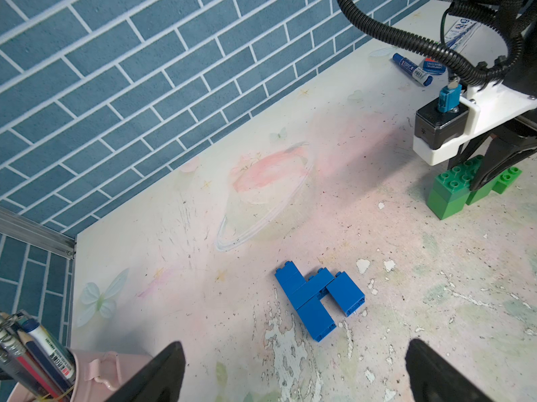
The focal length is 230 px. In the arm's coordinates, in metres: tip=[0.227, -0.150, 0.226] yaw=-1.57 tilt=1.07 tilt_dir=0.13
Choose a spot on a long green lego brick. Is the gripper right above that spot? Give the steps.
Long green lego brick: at (500, 185)
Going straight down, the gripper lands at: (339, 363)
Offset right in the image ≈ 0.241 m
Offset up in the image ≈ 0.189 m
Image right, in the arm's axes = (cos(yaw), sin(yaw)) = (cos(-1.57), sin(-1.57)) = (0.001, -1.000)
Image up, in the arm's axes = (-sin(yaw), cos(yaw)) = (1.000, 0.001)
Move = offset right × image right + offset up × image up = 0.241 × (0.001, -1.000) + 0.189 × (1.000, 0.001) = (0.189, -0.241) m
New position = tip + move = (0.227, -0.150) + (0.189, -0.241) = (0.416, -0.391) m
Length of the move = √(0.189² + (-0.241)²) = 0.306 m
Lined up (within 0.02 m)? 0.306 ≥ 0.02, so no
